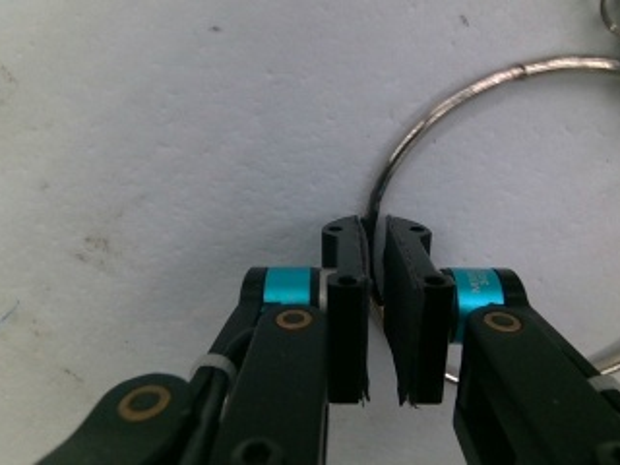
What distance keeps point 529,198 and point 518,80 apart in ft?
0.091

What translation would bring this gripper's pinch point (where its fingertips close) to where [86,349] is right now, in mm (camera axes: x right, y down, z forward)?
(-78, 25, 8)

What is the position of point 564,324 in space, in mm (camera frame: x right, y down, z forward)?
(68, 25, 108)

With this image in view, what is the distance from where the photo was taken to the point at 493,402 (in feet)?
0.189

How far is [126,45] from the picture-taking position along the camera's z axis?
0.096 m

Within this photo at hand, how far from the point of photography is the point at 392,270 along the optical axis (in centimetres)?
8.5

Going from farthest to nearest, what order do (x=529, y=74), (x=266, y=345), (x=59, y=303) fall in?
1. (x=59, y=303)
2. (x=529, y=74)
3. (x=266, y=345)

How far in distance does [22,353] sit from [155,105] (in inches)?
3.21

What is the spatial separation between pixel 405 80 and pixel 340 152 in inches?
0.86

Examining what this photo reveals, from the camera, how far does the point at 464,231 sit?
103 millimetres

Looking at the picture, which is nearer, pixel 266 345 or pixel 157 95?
pixel 266 345

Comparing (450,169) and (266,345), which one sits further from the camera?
(450,169)

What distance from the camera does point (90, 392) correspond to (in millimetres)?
125

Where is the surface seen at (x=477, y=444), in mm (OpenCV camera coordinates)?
(27, 34, 66)

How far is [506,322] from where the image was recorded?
65 millimetres

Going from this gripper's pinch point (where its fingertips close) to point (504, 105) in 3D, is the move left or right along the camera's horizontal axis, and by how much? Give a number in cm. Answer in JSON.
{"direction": "right", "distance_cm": 2.9}

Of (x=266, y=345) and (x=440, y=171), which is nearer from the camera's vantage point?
(x=266, y=345)

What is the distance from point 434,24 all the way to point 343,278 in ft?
0.198

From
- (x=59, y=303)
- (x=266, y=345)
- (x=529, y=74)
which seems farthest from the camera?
(x=59, y=303)

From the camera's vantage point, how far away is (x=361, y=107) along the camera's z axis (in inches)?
3.79

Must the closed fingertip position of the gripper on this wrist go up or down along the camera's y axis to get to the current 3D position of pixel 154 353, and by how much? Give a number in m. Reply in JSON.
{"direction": "down", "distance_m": 0.026}

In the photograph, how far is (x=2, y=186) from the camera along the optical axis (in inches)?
4.27

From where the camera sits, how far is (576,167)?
0.097m

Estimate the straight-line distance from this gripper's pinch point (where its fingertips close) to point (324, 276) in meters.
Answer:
0.039

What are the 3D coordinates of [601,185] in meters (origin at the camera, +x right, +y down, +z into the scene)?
(0.070, -0.011, 0.097)

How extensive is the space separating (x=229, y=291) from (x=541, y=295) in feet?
0.268

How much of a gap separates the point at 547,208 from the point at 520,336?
2.00 inches
